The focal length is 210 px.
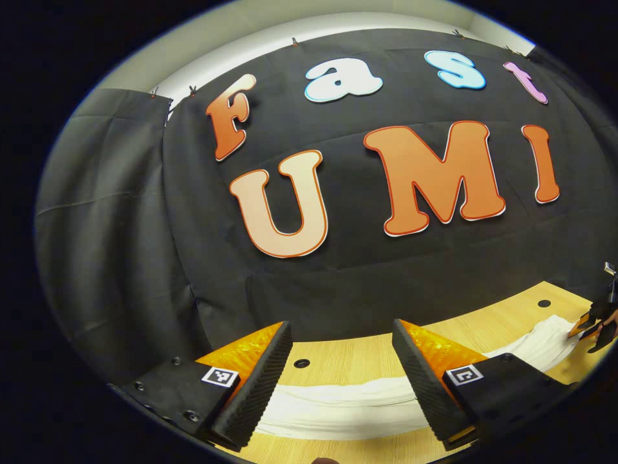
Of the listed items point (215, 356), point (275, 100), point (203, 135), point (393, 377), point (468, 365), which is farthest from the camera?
point (203, 135)

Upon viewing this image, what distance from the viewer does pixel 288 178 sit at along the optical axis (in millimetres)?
587

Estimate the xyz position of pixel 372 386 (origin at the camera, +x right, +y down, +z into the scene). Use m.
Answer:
(0.144, 0.461, 0.376)

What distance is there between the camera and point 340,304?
0.605m

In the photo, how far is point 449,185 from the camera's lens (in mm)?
435

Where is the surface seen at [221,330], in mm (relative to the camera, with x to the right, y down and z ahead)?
(-352, 418, 654)

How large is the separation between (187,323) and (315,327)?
48.7 centimetres

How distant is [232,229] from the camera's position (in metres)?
0.706

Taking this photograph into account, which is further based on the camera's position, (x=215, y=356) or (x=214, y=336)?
(x=214, y=336)

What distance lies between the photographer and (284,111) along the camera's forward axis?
1.853 ft

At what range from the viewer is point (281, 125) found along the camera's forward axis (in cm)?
57.4

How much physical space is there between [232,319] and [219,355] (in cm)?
68.9

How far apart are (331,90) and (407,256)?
622 millimetres

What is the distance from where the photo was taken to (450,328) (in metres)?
0.457

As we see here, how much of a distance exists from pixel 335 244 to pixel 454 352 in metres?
0.494

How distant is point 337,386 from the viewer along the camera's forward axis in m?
0.410

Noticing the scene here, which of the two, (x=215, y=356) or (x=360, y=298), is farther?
(x=360, y=298)
